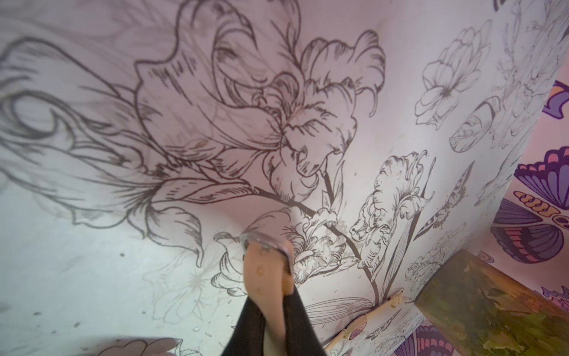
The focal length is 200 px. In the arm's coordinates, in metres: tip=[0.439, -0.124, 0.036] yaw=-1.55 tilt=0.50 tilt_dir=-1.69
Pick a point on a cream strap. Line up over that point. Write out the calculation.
Cream strap: at (270, 277)
Where the gripper would land: (255, 250)
Gap right in the image ~ -0.007 m (as if seen from straight overhead; perspective puts the point's pixel right of the landing spot)
Gap up in the image ~ 0.023 m (as if seen from straight overhead; perspective puts the point's pixel below the landing spot)
Image right, in the arm's axes = (cos(yaw), sin(yaw)) = (cos(-1.55), sin(-1.55)) = (0.021, -1.000)
Image up, in the arm's axes = (-sin(yaw), cos(yaw)) = (1.000, 0.021)
Move = gap right * image right + gap up * image up = -0.007 * (0.021, -1.000) + 0.023 * (1.000, 0.021) = (0.023, 0.007) m
Goal = tip + move = (0.439, -0.124) + (0.023, 0.007) = (0.462, -0.117) m
Distance to move = sqrt(0.023**2 + 0.007**2) = 0.024 m
Lined up to begin with (within 0.02 m)? 0.024 >= 0.02, so no
